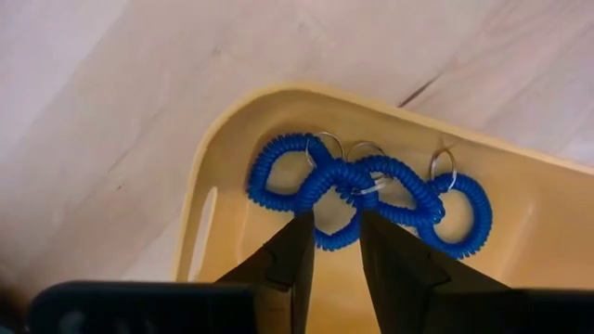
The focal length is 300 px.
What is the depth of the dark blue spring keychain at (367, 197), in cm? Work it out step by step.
Real span: about 14.9 cm
Endpoints: (248, 183), (491, 213)
Span in the image = sqrt((491 - 248)^2 + (213 - 183)^2) = 245 px
Distance = focal length * real span / span in the image = 300 * 14.9 / 245 = 18.2 cm
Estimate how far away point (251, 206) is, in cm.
18.3
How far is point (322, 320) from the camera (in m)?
0.206
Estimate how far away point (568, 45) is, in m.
0.169
